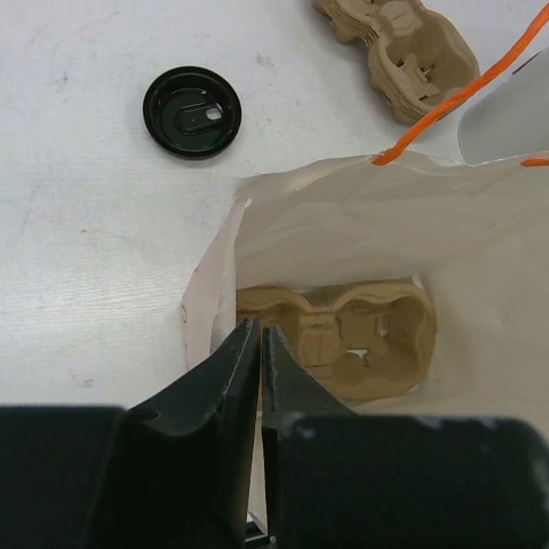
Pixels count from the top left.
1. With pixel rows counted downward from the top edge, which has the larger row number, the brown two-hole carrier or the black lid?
the brown two-hole carrier
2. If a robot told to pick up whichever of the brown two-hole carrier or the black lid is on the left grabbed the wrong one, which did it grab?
the brown two-hole carrier
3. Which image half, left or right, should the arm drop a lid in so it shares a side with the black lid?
left
